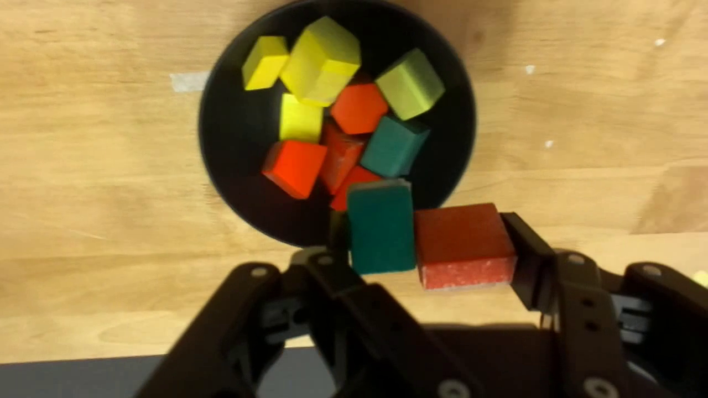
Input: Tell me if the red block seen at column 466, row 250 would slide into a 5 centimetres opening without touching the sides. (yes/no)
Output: Yes
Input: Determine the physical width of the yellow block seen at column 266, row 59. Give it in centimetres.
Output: A gripper closing on the yellow block seen at column 266, row 59 needs an opening of about 2.1 centimetres.
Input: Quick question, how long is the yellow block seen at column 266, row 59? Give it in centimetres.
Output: From one end to the other, the yellow block seen at column 266, row 59 is roughly 3.8 centimetres.
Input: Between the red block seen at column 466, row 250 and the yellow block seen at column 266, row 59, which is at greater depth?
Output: As for the red block seen at column 466, row 250 and the yellow block seen at column 266, row 59, the farther away is the yellow block.
